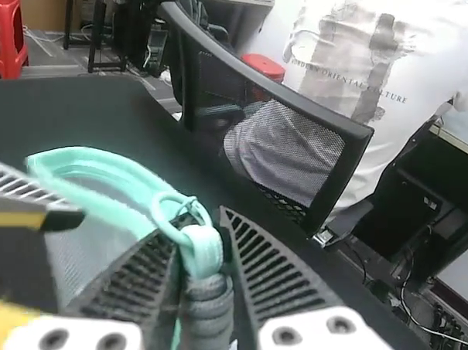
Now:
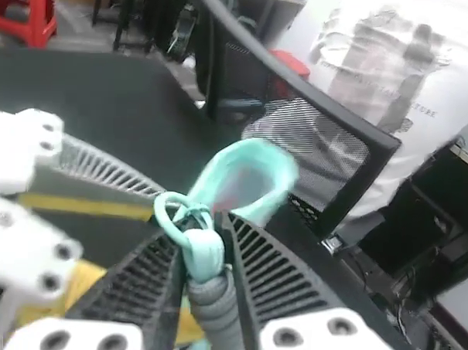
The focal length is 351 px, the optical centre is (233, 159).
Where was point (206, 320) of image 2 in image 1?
moved
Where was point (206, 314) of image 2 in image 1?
moved
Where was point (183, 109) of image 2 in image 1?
[161, 123]
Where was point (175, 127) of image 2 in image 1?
[155, 141]
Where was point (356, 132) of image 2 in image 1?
[331, 126]
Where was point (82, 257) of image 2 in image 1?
hidden
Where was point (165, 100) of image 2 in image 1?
[142, 116]
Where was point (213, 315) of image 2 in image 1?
moved
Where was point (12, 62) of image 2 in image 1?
out of view
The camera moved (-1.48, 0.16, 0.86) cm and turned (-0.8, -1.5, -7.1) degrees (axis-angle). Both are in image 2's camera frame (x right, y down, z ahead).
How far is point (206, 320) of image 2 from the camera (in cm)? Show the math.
Same point in image 1: it moved, so can't triangulate
Depth by eye ~ 11.6 cm
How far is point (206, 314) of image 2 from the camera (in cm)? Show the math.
Same point in image 1: it moved, so can't triangulate
Depth by eye ~ 11.5 cm
